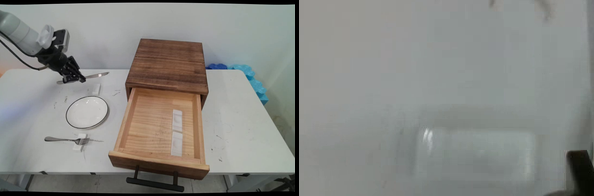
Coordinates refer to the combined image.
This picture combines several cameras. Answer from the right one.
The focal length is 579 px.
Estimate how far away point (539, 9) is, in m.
0.365
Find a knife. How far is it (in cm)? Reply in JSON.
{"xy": [592, 14], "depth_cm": 35.8}
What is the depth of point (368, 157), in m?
0.381
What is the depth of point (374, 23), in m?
0.389
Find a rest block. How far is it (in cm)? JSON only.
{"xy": [475, 153], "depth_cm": 36.4}
